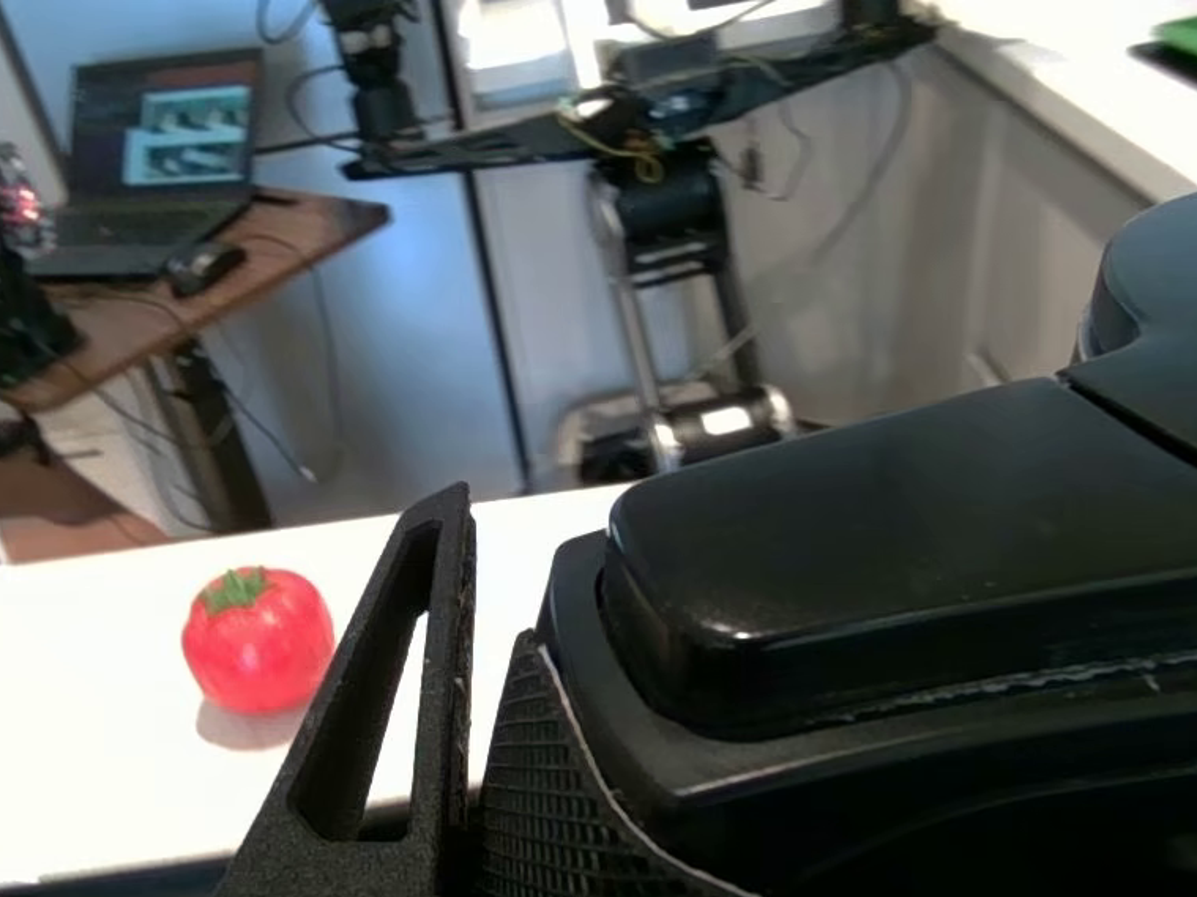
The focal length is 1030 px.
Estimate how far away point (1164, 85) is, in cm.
93.8
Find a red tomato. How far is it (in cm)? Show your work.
Location: (257, 637)
Edge pixels: (258, 565), (258, 718)
Apparent span = 718 - 565 = 153 px
Real span: about 7.8 cm
Distance from the camera = focal length * real span / apparent span = 1030 * 7.8 / 153 = 52.5 cm
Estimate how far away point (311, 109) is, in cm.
144.0
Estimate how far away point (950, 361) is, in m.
1.485
